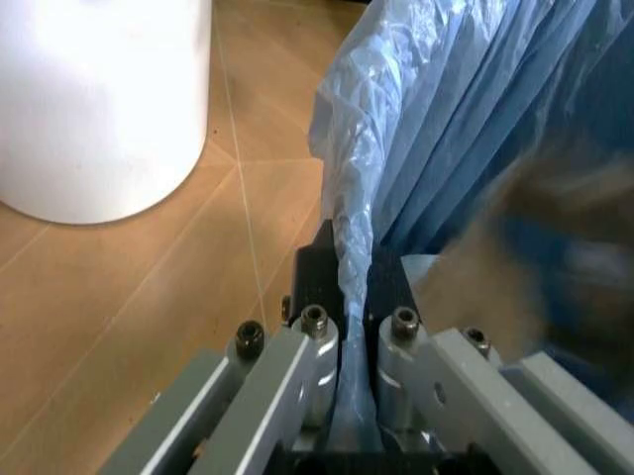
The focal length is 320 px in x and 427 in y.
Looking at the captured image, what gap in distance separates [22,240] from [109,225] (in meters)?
0.100

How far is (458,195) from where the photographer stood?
207 mm

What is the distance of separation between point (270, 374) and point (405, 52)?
11.0 cm

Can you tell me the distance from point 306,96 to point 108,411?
0.541 meters

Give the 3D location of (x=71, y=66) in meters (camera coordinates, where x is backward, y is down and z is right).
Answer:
(-0.305, -0.125, -0.235)

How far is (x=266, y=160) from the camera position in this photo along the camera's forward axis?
0.586 metres

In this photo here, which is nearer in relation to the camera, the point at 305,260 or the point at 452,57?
the point at 305,260

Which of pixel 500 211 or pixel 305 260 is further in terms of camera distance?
pixel 500 211

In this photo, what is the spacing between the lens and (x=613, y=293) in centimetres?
17.2

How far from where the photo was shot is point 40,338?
38.3 cm

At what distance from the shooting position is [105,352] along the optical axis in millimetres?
398

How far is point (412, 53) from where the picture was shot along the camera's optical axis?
0.133m

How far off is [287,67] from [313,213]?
0.923ft

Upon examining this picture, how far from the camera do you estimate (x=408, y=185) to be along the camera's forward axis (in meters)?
0.192

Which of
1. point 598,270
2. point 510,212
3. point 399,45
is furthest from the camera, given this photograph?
point 510,212

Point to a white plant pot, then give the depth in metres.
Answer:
[99, 98], 0.339 metres

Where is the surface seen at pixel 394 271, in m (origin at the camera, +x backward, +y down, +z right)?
(-0.117, 0.009, 0.029)

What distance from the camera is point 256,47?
2.273ft
